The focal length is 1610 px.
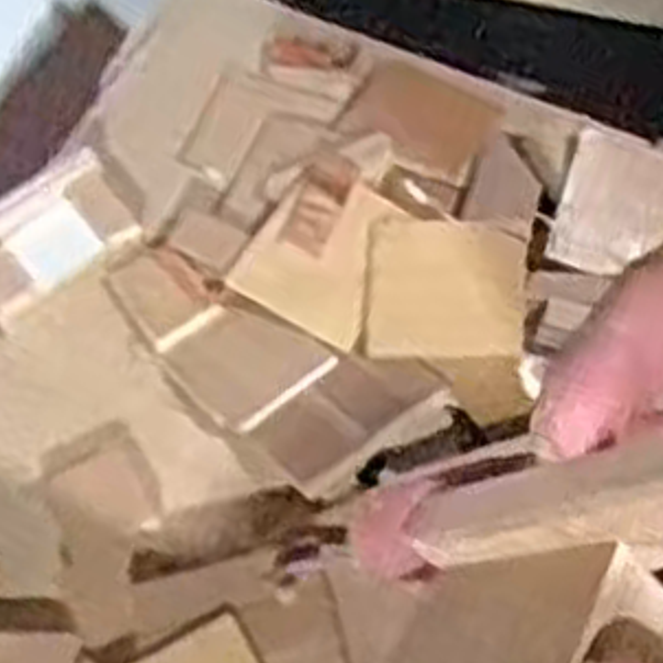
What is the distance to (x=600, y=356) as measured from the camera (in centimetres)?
25.2

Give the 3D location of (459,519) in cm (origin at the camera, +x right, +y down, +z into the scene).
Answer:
(2.0, 3.0, 25.4)

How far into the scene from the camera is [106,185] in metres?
0.806

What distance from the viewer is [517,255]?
75.7cm

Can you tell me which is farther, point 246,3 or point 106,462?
point 246,3

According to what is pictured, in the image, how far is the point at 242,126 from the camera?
84.0 centimetres

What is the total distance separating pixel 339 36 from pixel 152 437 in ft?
0.803

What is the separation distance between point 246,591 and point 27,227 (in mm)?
220

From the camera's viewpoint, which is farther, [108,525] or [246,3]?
[246,3]

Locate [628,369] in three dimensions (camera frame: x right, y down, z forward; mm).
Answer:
(47, 6, 251)

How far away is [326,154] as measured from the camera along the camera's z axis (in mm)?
803

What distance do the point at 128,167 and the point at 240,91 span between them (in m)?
0.074

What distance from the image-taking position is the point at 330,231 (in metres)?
0.772

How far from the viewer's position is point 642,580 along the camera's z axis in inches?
9.33

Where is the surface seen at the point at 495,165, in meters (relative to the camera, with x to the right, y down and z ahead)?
(0.081, -0.083, 0.799)

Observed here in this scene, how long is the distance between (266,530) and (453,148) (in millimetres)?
221

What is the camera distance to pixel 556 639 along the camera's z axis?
9.06 inches

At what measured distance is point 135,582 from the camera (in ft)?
2.315

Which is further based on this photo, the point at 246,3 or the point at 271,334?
the point at 246,3

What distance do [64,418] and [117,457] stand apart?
0.036 meters

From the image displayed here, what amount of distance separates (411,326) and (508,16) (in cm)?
22.4
